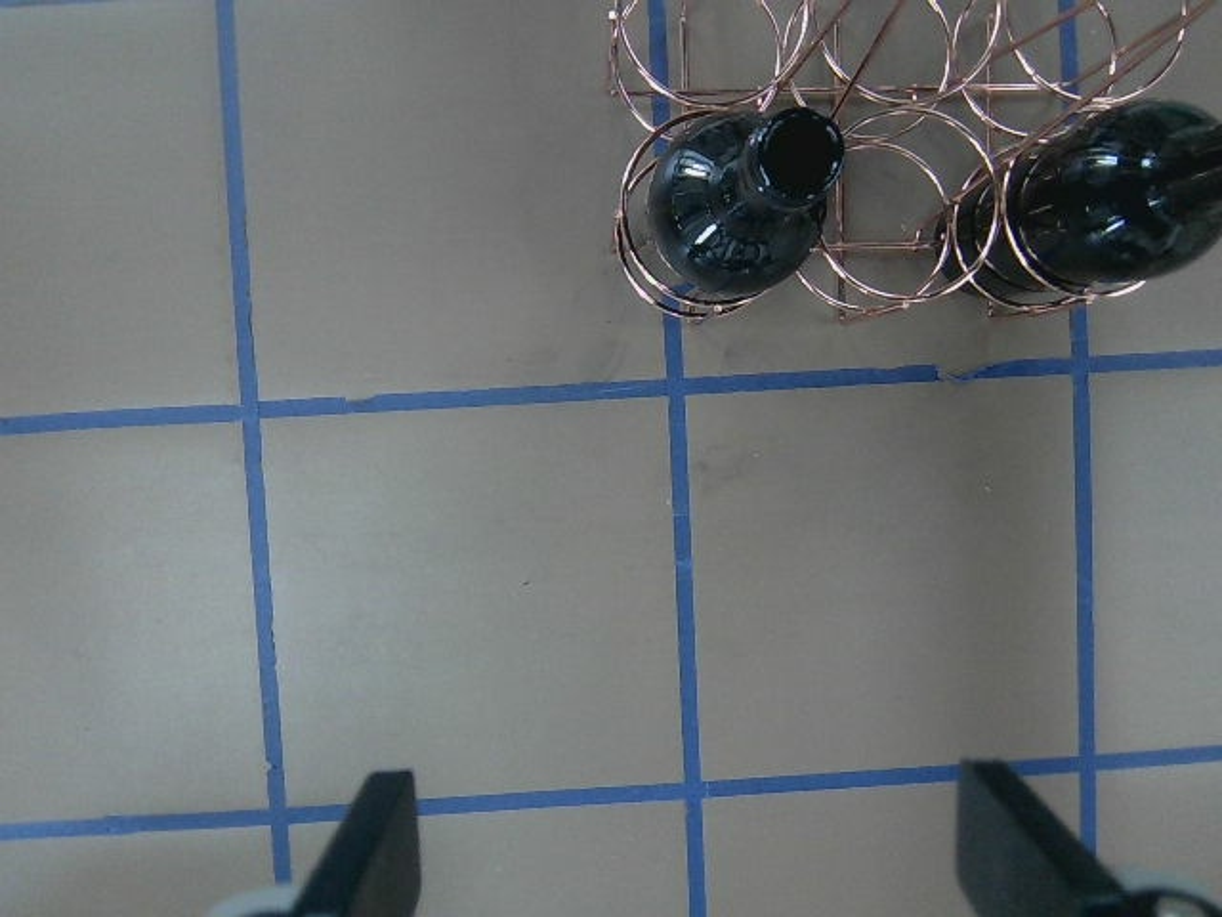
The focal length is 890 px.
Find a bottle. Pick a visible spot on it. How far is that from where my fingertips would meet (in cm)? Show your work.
Where the fingertips would meet: pixel (680, 778), depth: about 16.0 cm
Bottle: pixel (736, 243), depth: about 33.7 cm
Forward = object depth - fingertip depth = 33.7 - 16.0 = 17.7 cm
Right of the fingertips: about 3.4 cm
Down from the fingertips: about -13.9 cm
Distance = sqrt(forward^2 + right^2 + down^2) = sqrt(17.7^2 + 3.4^2 + (-13.9)^2) = 22.8 cm
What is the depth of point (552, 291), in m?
0.510
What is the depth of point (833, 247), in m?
0.510
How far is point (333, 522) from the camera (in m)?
0.515
